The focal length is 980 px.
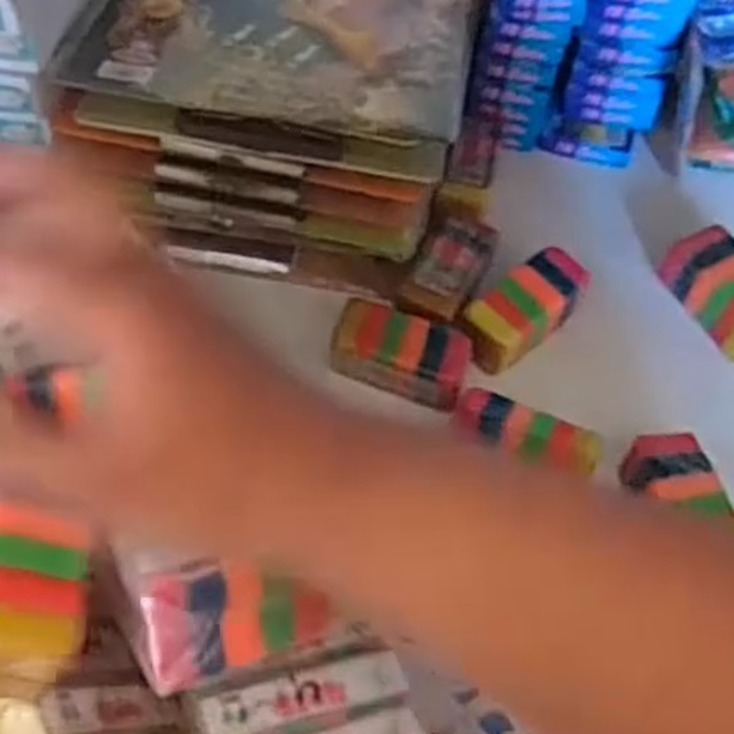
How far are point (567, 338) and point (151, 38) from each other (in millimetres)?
324

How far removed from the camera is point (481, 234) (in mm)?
638

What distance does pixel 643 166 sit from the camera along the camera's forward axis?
0.702 meters

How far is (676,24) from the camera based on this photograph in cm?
64.6

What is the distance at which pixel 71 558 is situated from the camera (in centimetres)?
31.6

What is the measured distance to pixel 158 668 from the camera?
0.318 meters

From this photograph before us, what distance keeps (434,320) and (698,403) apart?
0.555 feet

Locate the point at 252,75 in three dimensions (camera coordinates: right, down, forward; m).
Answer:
(-0.069, -0.176, 0.581)

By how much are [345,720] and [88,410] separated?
16.6 cm

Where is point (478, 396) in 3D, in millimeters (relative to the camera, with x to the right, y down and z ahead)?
(61, 16, 557)

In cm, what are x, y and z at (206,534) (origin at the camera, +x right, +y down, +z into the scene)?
(-4.4, 4.6, 26.4)

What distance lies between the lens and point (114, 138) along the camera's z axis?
1.907ft

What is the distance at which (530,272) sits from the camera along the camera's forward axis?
610mm

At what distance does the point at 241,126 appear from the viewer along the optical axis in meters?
0.575

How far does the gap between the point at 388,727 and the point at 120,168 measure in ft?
1.254

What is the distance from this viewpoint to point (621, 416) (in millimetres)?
609

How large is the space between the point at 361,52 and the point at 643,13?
0.189 m
